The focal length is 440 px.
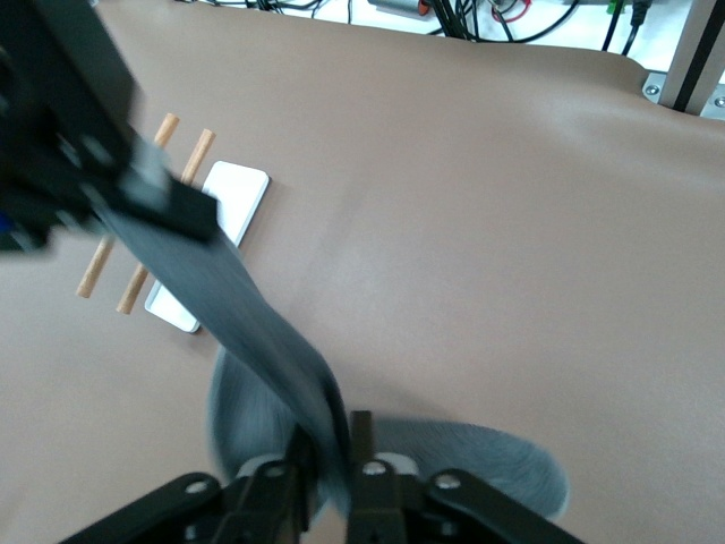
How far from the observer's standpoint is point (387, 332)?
0.47m

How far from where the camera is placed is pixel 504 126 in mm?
490

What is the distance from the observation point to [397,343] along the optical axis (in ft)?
1.52

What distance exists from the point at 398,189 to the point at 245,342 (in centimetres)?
40.5

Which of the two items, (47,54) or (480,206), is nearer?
(47,54)

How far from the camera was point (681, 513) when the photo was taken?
336 millimetres

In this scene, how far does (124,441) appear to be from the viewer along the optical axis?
561 mm

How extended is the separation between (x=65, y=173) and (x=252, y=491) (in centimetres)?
12.0

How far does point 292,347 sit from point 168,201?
6.6cm

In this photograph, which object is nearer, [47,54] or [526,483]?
[47,54]

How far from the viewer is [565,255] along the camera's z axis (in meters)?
0.42

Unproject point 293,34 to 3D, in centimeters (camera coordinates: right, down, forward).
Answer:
(-11.0, -36.9, 67.2)

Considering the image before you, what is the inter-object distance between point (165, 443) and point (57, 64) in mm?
516

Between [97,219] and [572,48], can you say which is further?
[572,48]

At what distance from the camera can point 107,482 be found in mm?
551

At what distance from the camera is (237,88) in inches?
26.87

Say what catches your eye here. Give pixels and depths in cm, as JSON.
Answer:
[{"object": "towel", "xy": [252, 332], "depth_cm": 14.2}]

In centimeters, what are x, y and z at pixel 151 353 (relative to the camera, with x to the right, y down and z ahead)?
(-28.9, 10.7, 58.8)
